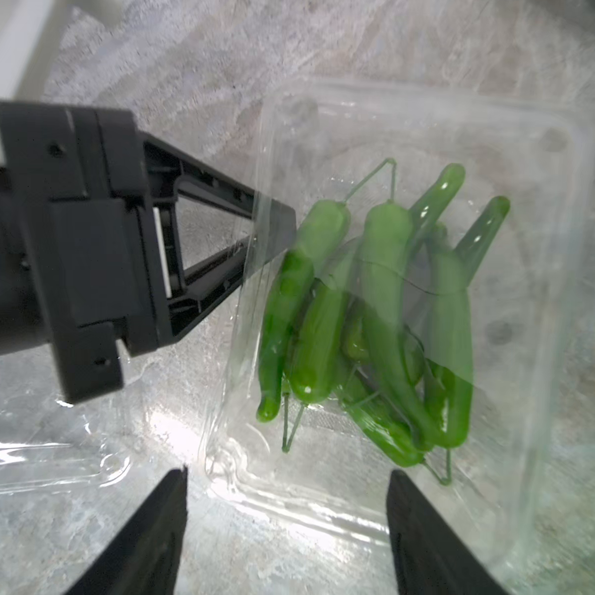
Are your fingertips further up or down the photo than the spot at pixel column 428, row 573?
up
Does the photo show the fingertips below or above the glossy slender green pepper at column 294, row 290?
below
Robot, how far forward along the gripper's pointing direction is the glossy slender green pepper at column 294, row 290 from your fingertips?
7.8 cm
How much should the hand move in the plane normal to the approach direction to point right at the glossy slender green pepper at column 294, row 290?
left by 0.2 cm, up by 2.1 cm
